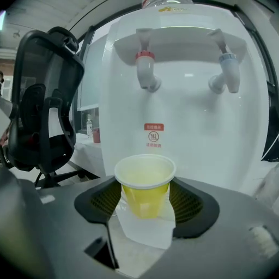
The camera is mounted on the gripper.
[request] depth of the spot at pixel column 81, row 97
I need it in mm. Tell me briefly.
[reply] The spot at pixel column 81, row 97 sits about 1075 millimeters away.
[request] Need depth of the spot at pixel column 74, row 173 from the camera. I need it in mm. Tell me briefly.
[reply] It's 773 millimeters away.
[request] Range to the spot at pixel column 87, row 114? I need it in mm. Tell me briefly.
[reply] Depth: 1129 millimeters.
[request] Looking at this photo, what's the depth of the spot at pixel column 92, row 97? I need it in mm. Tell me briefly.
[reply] The camera is 971 millimeters from the spot at pixel column 92, row 97.
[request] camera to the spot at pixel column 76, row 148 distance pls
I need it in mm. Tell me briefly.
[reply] It's roughly 757 millimeters from the lens.
